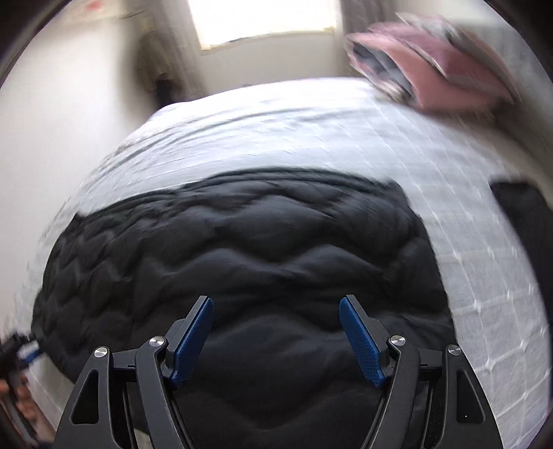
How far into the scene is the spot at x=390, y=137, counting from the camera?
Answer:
15 in
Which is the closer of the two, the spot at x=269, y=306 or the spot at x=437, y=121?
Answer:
the spot at x=269, y=306
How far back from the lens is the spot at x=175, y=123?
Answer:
32 in
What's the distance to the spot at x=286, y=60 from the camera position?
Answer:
65 in
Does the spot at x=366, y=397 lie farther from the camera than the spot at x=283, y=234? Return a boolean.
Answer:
false
